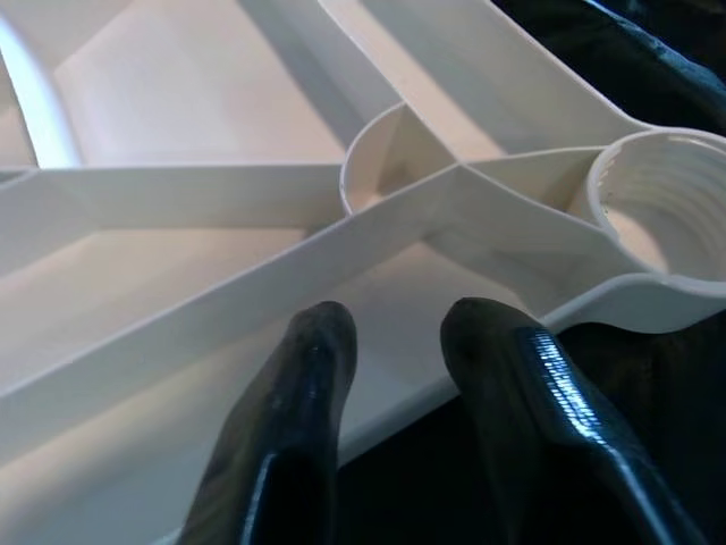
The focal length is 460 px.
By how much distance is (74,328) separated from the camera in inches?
5.46

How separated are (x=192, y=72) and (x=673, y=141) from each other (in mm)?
180

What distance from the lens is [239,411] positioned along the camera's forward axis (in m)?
0.067

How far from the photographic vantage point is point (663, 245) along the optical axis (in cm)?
14.5

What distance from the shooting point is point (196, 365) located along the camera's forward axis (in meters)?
0.131

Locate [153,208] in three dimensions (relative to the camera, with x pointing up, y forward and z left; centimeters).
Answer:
(2.1, 15.0, 7.1)

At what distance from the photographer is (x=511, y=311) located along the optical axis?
8.4cm

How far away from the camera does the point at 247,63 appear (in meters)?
0.195

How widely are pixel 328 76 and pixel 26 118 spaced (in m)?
0.111

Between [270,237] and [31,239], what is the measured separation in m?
0.077

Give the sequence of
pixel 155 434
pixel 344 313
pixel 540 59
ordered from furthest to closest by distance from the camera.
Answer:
pixel 540 59 > pixel 155 434 > pixel 344 313

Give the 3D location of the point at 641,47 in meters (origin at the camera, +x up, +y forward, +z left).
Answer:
(0.089, 0.181, -0.107)

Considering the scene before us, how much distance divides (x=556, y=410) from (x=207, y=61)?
0.197m

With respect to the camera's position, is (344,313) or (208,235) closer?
(344,313)

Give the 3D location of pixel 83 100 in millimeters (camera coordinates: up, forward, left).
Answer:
(71, 188, 118)

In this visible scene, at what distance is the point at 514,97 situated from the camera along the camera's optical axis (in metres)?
0.178

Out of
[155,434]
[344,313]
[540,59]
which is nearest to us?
[344,313]

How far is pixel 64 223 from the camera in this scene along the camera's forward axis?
14.9 cm

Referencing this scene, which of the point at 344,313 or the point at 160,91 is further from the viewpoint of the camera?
the point at 160,91

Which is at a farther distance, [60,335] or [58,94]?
[58,94]

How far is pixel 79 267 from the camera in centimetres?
15.1

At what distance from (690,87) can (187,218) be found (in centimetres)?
18.5

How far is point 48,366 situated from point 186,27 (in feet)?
0.506
